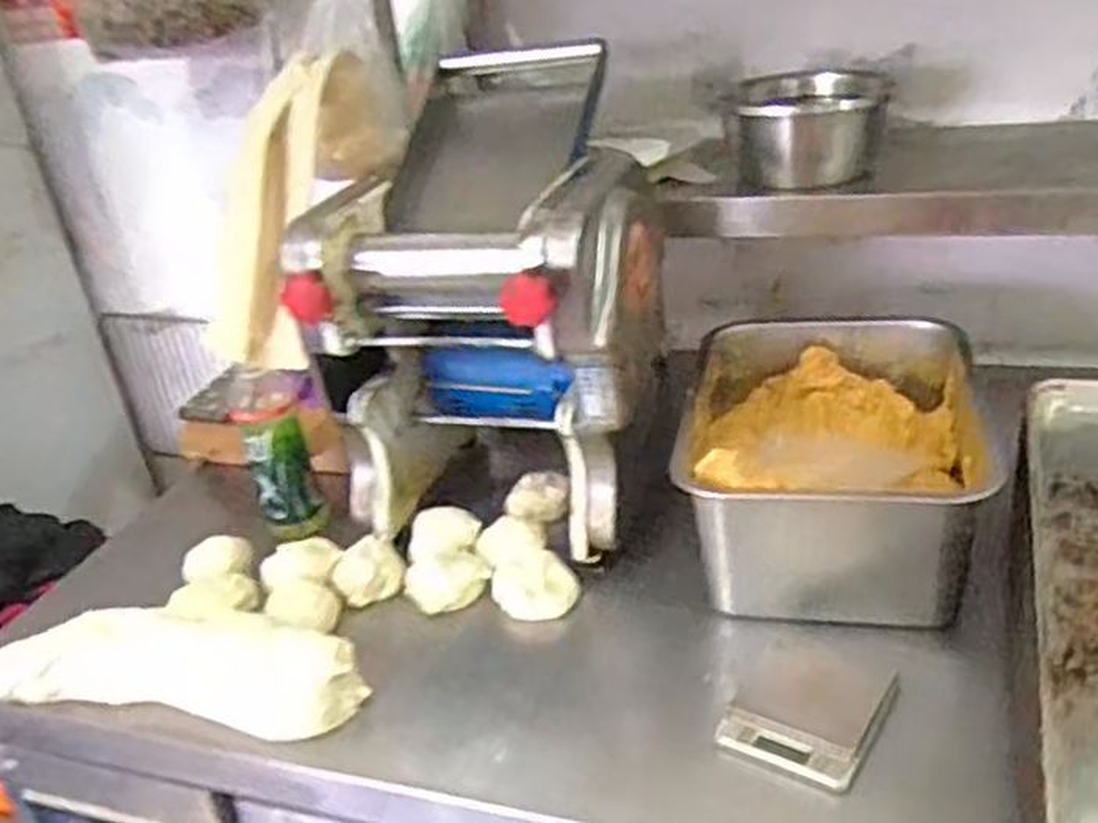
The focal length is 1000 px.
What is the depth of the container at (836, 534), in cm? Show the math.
Edge pixels: (668, 472), (1003, 472)
Physical span ≈ 32.7 cm
Span in pixels = 1003 − 668 = 335 px
Distance from the camera = focal length × physical span / span in pixels = 1000 × 32.7 / 335 = 97.6 cm
